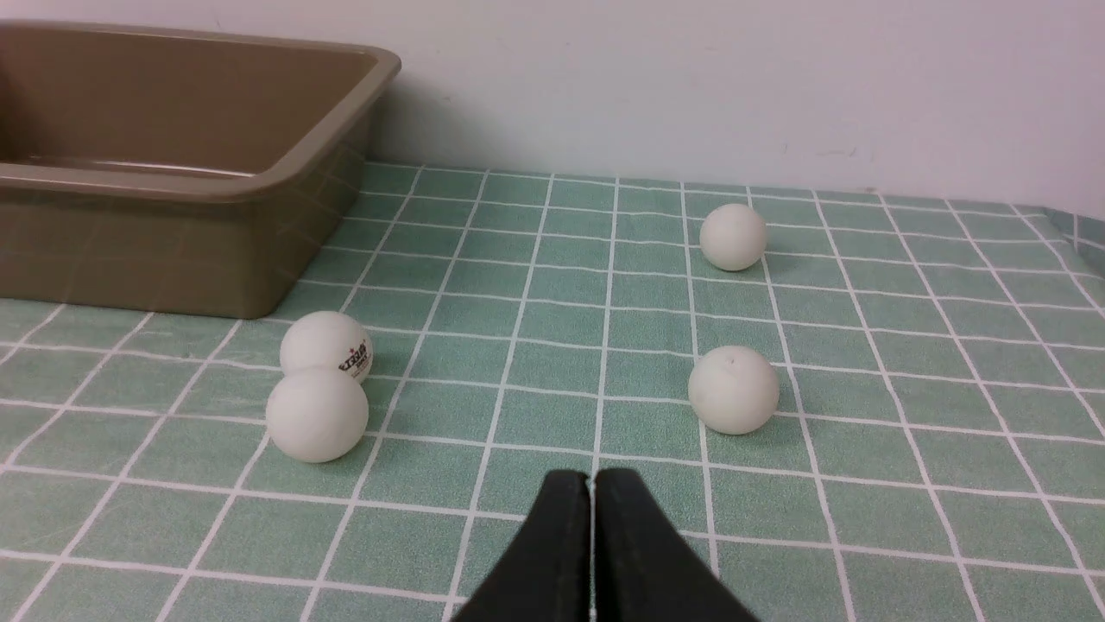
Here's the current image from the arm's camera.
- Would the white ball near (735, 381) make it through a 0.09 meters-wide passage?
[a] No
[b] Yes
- [b]
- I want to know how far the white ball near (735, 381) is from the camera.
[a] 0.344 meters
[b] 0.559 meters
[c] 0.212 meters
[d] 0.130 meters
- [a]
